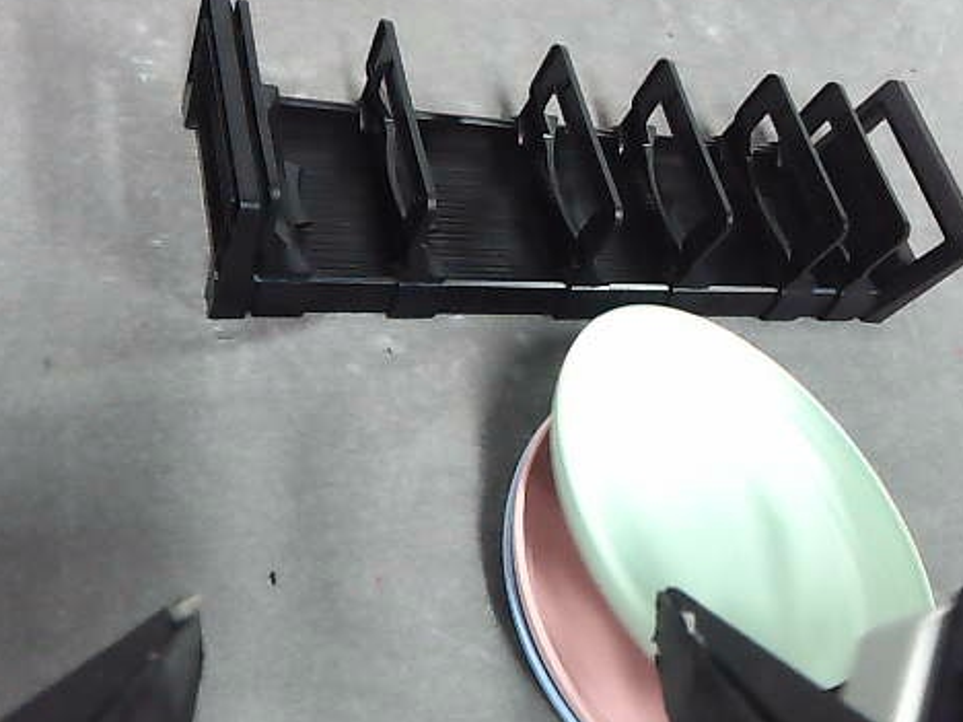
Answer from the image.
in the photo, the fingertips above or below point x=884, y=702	above
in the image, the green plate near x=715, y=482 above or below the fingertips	above
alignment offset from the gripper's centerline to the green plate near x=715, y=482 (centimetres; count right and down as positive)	[12.3, 10.7]
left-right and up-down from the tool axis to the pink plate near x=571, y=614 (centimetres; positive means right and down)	[5.7, 15.0]
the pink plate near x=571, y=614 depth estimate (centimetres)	39.0
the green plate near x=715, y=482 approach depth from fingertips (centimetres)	26.5
